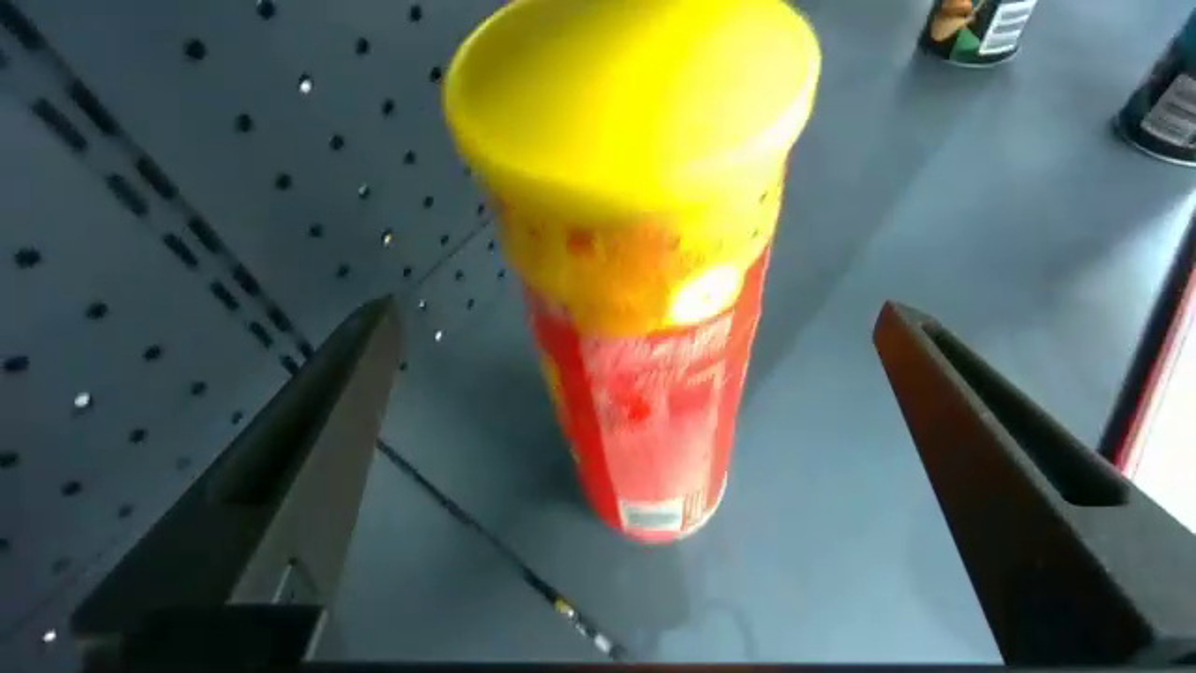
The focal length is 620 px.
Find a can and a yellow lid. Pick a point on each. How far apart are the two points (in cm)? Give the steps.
Can: pixel (978, 40), depth ≈ 41.1 cm
Yellow lid: pixel (628, 101), depth ≈ 10.7 cm
Difference across the image ≈ 30.0 cm
Depth difference = 41.1 - 10.7 = 30.4 cm
Distance = sqrt(difference across the image^2 + depth difference^2) = sqrt(30.0^2 + 30.4^2) = 42.7 cm
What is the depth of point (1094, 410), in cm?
28.2
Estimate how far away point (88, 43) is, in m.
0.171
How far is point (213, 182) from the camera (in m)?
0.213
